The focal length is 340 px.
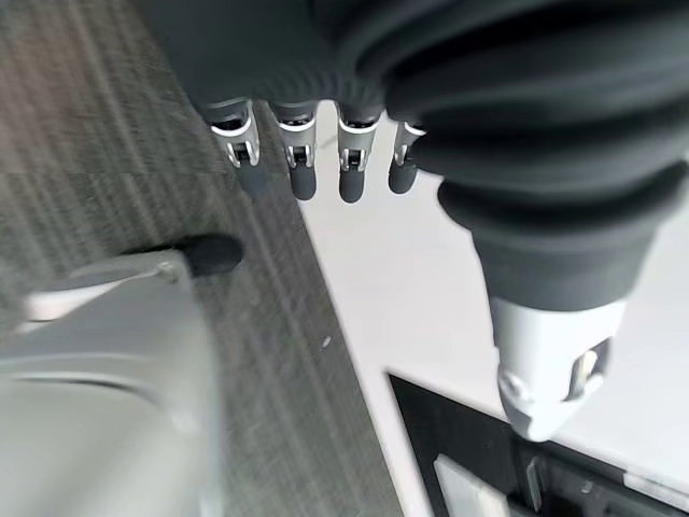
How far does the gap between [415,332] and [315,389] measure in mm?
258

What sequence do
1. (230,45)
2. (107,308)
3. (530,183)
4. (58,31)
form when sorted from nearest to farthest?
(530,183), (230,45), (107,308), (58,31)

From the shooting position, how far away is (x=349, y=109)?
123 mm

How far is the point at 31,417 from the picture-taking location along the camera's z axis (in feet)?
0.531

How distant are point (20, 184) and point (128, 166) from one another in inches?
5.38

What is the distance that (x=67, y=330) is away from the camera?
0.231 meters

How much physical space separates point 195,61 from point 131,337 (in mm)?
210

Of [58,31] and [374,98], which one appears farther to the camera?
[58,31]

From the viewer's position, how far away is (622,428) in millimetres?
326

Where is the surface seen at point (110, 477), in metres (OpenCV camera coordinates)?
(-0.109, 0.091, 0.153)

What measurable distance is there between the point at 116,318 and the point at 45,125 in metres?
0.425

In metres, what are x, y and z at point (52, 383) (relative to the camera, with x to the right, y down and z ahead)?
(-0.165, 0.059, 0.185)

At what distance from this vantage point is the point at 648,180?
49 millimetres

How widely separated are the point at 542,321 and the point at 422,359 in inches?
21.77

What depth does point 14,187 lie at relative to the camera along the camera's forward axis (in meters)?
0.468

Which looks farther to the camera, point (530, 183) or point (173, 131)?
point (173, 131)

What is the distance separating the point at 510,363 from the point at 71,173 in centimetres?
63.6

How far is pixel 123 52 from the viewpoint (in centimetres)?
51.3

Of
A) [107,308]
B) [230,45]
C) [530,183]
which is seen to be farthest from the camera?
[107,308]

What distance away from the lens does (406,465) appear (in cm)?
82.1

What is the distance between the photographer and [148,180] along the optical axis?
0.540 meters

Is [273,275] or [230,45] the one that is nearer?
[230,45]

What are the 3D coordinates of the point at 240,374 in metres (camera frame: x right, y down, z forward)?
(-0.207, 0.181, 0.630)
